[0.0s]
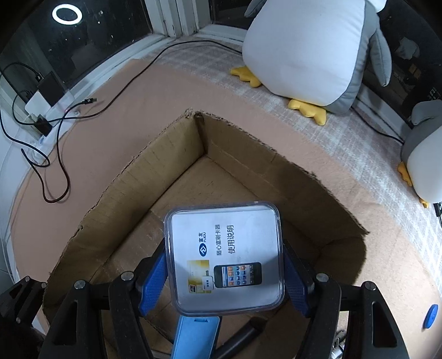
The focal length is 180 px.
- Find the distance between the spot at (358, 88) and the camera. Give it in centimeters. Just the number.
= 16.1
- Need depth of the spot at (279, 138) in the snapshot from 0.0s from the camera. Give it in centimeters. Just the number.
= 19.6
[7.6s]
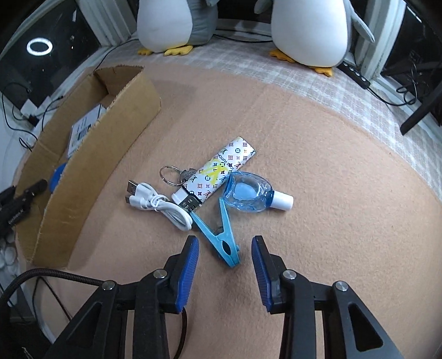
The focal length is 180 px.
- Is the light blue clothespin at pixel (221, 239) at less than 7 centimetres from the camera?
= no
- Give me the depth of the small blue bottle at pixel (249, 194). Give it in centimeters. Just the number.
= 14.3
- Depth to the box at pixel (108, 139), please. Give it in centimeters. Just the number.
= 15.1
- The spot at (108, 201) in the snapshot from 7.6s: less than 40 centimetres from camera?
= yes
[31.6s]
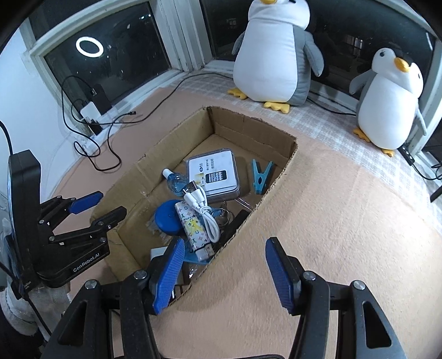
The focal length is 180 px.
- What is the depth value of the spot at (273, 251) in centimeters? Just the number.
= 8.8
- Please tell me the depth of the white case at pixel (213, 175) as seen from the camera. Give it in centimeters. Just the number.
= 23.6
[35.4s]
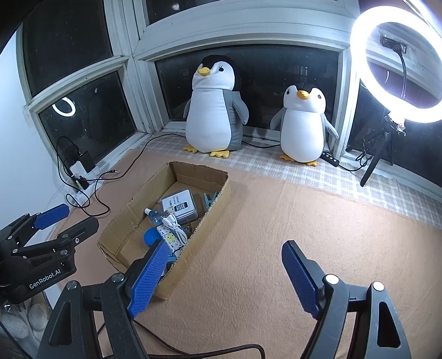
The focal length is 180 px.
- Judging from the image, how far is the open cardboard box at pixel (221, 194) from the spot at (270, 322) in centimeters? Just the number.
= 23.6
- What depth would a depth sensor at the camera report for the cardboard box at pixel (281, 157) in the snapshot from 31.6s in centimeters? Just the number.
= 24.7
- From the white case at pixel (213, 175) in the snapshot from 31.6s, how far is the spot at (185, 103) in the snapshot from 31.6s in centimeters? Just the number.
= 27.9
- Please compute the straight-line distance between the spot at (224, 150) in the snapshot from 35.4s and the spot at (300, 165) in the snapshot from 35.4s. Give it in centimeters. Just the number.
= 22.4
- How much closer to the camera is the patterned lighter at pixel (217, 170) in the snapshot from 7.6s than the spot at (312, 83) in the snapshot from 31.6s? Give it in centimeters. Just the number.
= 21.8
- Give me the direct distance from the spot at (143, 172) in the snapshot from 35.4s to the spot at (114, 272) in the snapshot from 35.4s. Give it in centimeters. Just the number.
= 31.9
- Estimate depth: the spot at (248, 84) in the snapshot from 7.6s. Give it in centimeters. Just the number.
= 20.7
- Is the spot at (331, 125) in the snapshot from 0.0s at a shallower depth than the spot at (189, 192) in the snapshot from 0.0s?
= no
